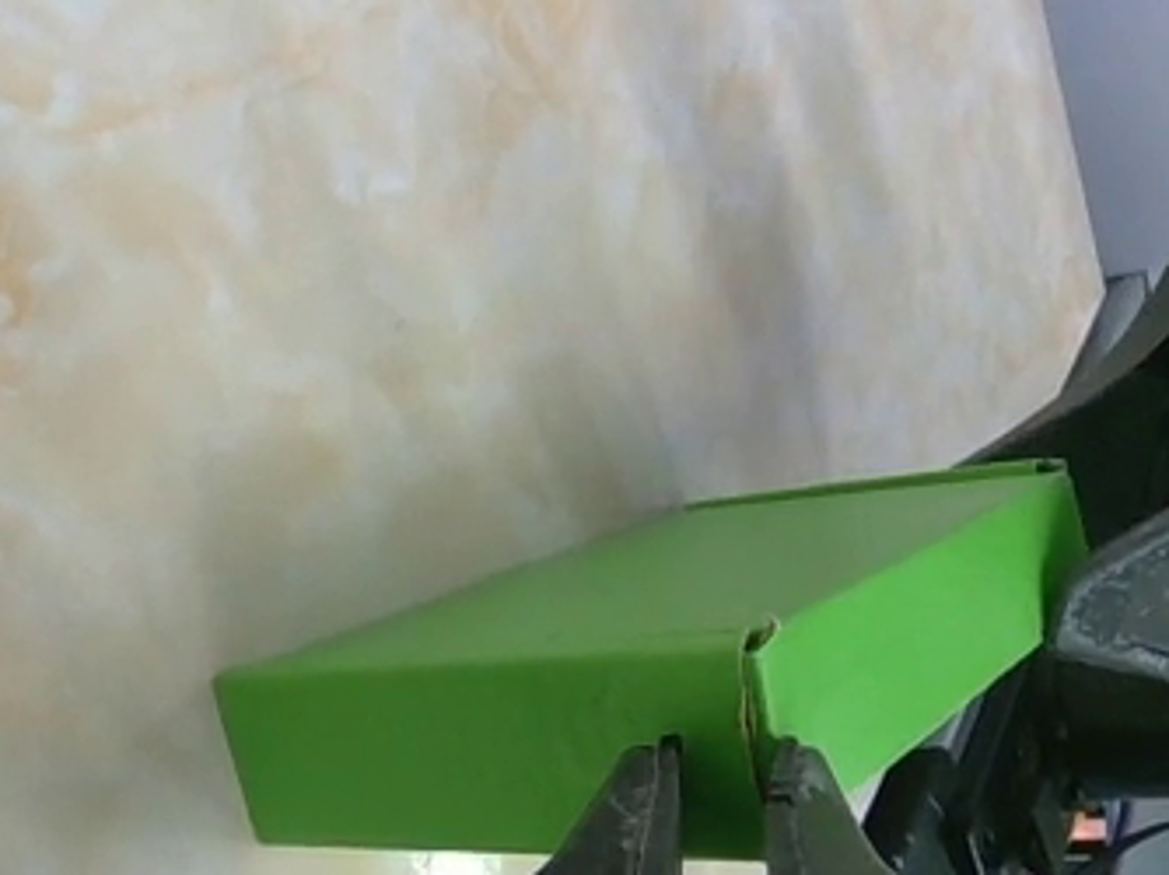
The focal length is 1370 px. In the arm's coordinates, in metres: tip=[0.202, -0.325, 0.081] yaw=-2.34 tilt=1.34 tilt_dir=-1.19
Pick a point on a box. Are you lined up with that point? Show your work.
Box: pixel (628, 656)
Going straight down, the gripper lands at: (470, 794)
Offset right in the image ~ -0.008 m (as if seen from straight overhead; perspective puts the point's pixel right of the landing spot)
Offset up in the image ~ 0.014 m
Image right, in the arm's axes = (cos(yaw), sin(yaw)) = (cos(-2.34), sin(-2.34)) = (-0.696, -0.718)
Image up, in the arm's axes = (-sin(yaw), cos(yaw)) = (0.718, -0.696)
Move = offset right * image right + offset up * image up = -0.008 * (-0.696, -0.718) + 0.014 * (0.718, -0.696) = (0.016, -0.004) m
Target = tip + move = (0.202, -0.325) + (0.016, -0.004) = (0.218, -0.329) m
Length of the move = sqrt(0.016**2 + (-0.004)**2) = 0.016 m
Lined up (within 0.02 m)? 0.016 < 0.02, so yes
